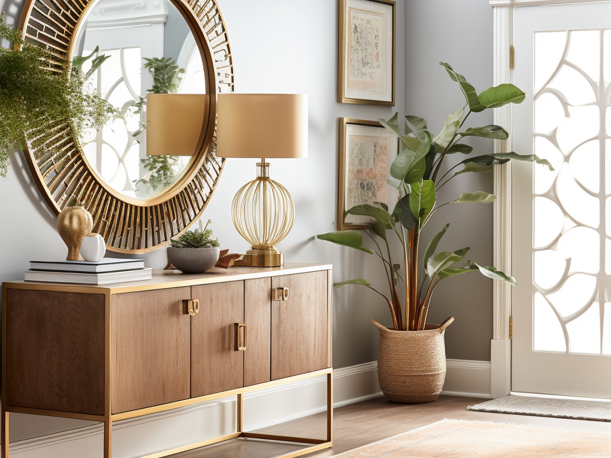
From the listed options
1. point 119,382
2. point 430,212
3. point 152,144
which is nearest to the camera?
point 119,382

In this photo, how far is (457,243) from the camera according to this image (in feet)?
19.5

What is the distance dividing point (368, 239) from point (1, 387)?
2.68 meters

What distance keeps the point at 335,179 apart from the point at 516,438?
5.76 feet

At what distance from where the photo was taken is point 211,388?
12.4 ft

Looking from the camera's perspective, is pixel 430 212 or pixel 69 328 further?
pixel 430 212

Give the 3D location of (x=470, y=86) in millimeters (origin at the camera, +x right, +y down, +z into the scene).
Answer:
(883, -764, 5440)

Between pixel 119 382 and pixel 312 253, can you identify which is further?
pixel 312 253

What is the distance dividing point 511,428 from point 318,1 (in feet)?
7.89

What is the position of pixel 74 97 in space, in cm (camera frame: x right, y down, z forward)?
(-78, -44, 344)

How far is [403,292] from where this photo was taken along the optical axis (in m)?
6.06

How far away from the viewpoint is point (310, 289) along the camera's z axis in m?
4.38

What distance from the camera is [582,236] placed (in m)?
5.53

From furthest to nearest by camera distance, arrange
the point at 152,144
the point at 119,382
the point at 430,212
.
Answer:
the point at 430,212
the point at 152,144
the point at 119,382

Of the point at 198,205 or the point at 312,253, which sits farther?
the point at 312,253

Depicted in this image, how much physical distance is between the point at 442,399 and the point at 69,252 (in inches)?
111

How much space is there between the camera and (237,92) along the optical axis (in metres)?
4.69

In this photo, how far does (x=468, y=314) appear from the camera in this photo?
5.91m

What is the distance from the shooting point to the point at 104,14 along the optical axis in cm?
394

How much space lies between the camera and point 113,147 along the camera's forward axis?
3996mm

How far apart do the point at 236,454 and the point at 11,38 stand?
6.36ft

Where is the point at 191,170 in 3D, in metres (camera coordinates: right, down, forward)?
(-0.49, -0.25, 4.41)

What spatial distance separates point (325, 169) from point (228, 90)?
983 mm
